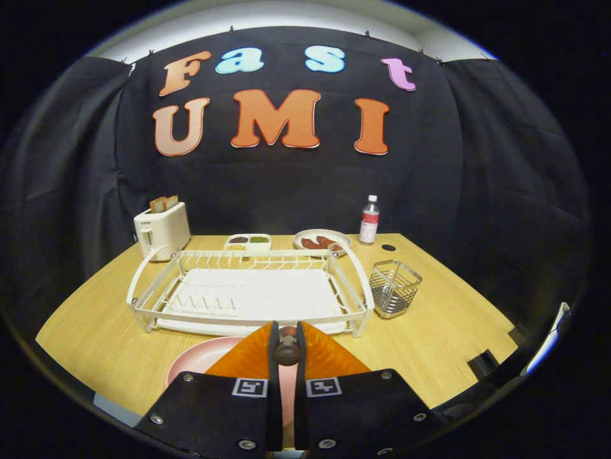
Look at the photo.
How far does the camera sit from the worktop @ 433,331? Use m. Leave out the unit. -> 0.296
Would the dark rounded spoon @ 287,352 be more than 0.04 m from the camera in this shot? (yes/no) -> yes
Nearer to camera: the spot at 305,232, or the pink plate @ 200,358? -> pink plate @ 200,358
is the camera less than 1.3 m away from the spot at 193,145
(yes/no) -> yes
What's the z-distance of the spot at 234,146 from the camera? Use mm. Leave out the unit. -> 718
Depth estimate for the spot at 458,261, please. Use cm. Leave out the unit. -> 84.6
